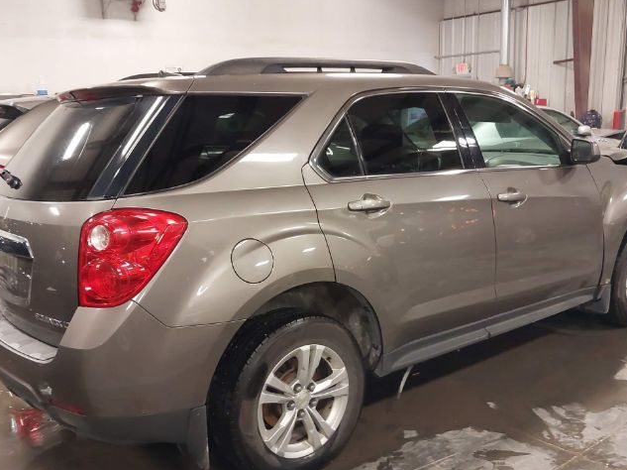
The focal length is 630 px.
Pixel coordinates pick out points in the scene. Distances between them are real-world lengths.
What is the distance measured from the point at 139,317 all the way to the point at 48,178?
28.7 inches

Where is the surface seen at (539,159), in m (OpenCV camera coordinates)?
(1.22, -0.41, 3.42)

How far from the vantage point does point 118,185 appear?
213 cm

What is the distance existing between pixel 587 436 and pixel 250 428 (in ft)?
5.07

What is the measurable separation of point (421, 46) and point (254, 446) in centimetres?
1412

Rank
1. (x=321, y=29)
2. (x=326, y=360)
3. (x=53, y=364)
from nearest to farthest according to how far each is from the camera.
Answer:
(x=53, y=364), (x=326, y=360), (x=321, y=29)

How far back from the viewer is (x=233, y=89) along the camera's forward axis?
2.41 meters

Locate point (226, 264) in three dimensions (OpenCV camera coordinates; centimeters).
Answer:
(-30, 10, 215)

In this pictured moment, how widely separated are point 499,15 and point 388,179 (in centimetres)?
1304

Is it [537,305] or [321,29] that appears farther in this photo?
[321,29]

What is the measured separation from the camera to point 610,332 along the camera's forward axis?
400 centimetres

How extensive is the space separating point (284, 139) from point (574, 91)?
40.0 feet

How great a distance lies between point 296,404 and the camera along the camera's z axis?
2.40 meters

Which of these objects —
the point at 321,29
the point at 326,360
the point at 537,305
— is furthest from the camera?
the point at 321,29

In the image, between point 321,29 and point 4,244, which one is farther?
point 321,29

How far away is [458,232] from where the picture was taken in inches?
112

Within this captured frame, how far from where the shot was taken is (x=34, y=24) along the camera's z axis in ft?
32.2

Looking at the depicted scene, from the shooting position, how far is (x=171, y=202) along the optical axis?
2.13 meters

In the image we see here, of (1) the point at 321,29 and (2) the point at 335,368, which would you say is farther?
(1) the point at 321,29

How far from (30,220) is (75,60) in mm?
8901

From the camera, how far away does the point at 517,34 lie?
14034mm

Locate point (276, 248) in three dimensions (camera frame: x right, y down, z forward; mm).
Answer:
(-132, 49, 2274)

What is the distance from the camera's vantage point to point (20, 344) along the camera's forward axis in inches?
90.3
